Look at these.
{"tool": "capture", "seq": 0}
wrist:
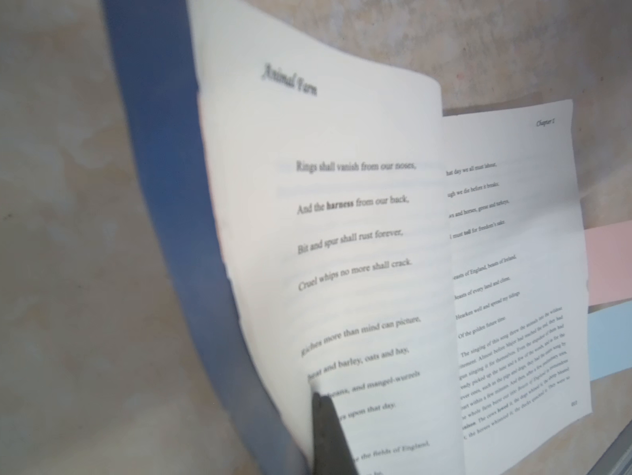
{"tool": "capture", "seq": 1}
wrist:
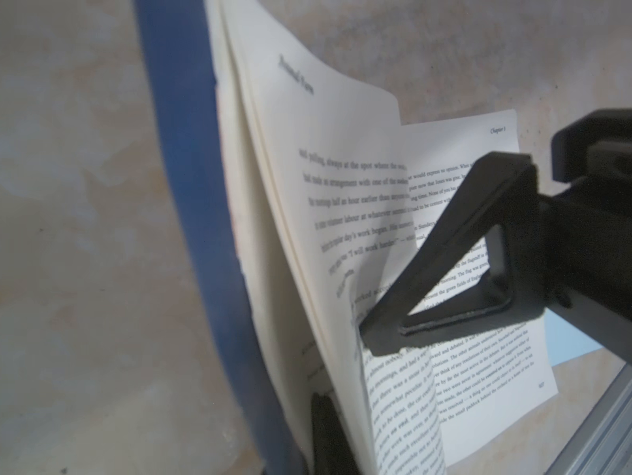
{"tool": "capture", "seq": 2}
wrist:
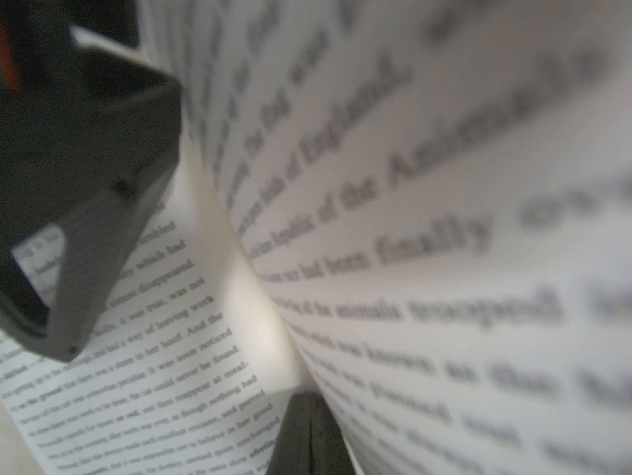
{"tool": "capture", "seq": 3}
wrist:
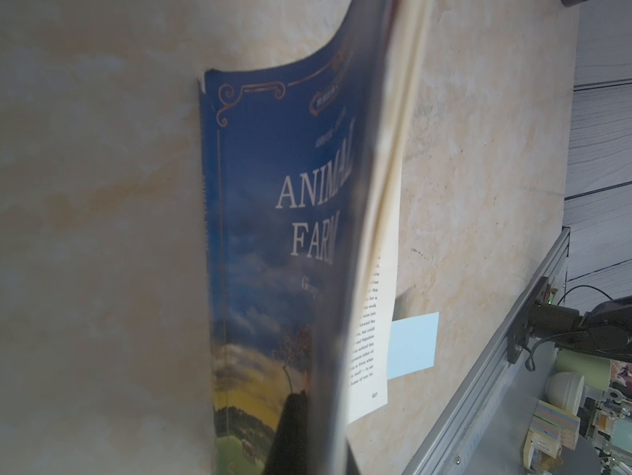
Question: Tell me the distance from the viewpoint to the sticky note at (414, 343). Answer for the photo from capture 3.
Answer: 10.2 inches

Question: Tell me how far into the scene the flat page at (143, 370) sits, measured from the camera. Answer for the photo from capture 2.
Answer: 3.9 inches

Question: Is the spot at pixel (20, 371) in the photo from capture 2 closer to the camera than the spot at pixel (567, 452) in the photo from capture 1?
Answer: yes

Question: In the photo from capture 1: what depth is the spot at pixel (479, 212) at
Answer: 3.5 inches

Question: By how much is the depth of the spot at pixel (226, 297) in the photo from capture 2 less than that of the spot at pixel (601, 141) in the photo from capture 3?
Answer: 19.7 inches

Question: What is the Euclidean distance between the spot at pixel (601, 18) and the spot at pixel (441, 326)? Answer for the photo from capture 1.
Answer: 13.3 inches

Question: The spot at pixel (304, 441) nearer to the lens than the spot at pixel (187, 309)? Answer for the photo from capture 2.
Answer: yes

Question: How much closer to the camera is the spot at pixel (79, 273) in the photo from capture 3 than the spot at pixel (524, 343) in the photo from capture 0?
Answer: 3.2 inches

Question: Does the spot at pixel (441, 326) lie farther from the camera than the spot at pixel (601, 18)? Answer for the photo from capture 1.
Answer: no

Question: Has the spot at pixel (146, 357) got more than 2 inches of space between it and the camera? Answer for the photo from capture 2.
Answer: yes

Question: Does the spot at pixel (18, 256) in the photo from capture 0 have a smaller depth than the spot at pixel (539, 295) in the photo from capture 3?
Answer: yes

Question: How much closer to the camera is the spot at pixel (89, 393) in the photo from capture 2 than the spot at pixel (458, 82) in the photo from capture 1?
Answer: 3.7 inches

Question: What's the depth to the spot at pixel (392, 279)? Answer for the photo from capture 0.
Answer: 5.0 inches

